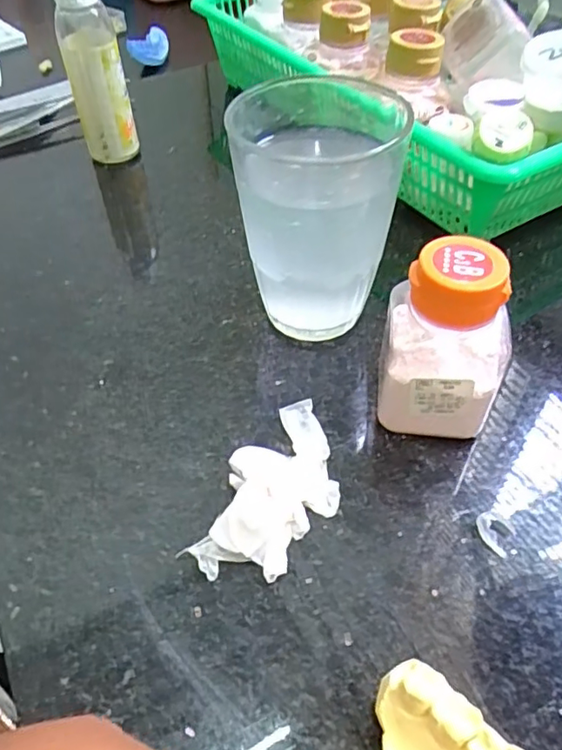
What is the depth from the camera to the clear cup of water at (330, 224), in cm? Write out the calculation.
Edges: (314, 76), (314, 342)
True span parallel to the image plane ≈ 11.2 cm
Span in pixels = 342 - 76 = 266 px
Focal length ≈ 580 px
Distance = focal length × true span / span in pixels = 580 × 11.2 / 266 = 24.4 cm
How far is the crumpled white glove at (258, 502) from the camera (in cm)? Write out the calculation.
Edges: (310, 399), (177, 556)
True span parallel to the image plane ≈ 7.5 cm
Span in pixels = √((310 - 177)² + (556 - 399)²) = 206 px
Distance = focal length × true span / span in pixels = 580 × 7.5 / 206 = 21.1 cm
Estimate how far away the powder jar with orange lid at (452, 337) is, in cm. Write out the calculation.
Edges: (462, 235), (438, 437)
True span parallel to the image plane ≈ 7.4 cm
Span in pixels = √((462 - 438)² + (437 - 235)²) = 203 px
Distance = focal length × true span / span in pixels = 580 × 7.4 / 203 = 21.1 cm
